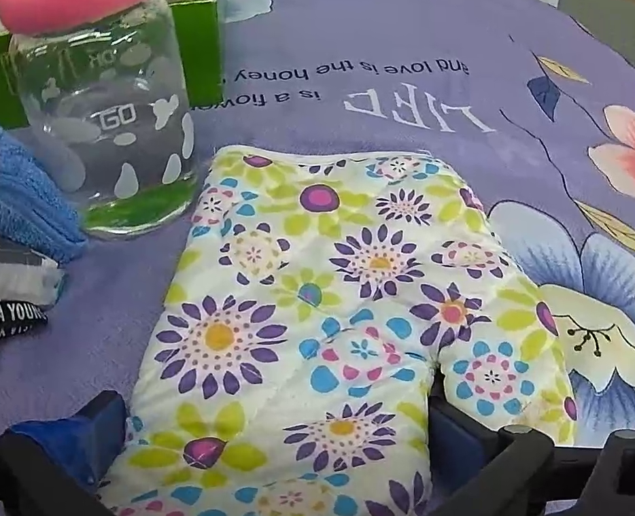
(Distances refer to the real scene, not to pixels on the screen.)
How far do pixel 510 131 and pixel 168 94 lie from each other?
0.683 ft

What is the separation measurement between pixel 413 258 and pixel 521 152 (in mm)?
149

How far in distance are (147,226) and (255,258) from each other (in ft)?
0.23

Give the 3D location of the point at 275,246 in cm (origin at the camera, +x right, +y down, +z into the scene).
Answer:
(-1.5, -0.4, 17.9)

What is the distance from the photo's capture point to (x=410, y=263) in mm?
174

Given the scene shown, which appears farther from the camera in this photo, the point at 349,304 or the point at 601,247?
the point at 601,247

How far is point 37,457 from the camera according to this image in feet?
0.23

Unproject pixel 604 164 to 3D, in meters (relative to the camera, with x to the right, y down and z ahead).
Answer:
(0.181, -0.060, 0.279)

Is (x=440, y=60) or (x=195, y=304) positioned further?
(x=440, y=60)

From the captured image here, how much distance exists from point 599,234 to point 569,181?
2.25 inches

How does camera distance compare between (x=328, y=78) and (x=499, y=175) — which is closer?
(x=499, y=175)

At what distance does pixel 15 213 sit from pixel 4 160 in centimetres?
2.2

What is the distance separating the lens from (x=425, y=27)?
390mm

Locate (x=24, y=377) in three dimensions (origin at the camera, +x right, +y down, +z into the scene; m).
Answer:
(-0.103, 0.042, 0.155)

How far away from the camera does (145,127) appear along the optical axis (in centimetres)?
18.7

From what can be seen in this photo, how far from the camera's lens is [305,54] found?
0.34 meters

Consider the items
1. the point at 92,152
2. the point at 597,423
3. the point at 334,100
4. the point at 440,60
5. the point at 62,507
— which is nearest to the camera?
the point at 62,507

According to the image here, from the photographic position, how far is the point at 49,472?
0.07 metres

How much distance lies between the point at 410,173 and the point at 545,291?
0.247ft

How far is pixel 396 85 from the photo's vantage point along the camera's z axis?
314 mm

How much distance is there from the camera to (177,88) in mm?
196

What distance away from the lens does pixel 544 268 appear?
0.21 meters

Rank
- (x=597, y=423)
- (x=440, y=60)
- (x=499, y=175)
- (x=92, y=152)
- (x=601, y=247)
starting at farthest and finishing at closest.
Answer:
(x=440, y=60)
(x=499, y=175)
(x=601, y=247)
(x=92, y=152)
(x=597, y=423)
